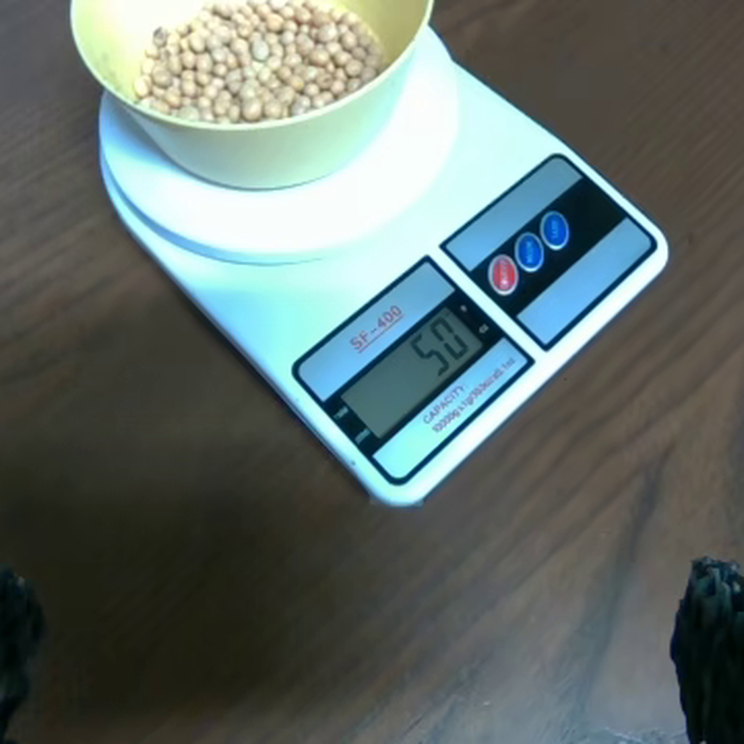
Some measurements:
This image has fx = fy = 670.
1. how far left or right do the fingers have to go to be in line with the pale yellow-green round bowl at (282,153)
Roughly 2.5 centimeters to the left for the pale yellow-green round bowl.
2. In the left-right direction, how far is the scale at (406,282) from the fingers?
Around 1.6 centimeters to the right.
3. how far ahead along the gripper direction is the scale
About 16.2 centimeters along the axis.
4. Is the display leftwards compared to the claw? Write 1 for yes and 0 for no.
0
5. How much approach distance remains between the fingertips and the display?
The display is 14.4 centimeters ahead.
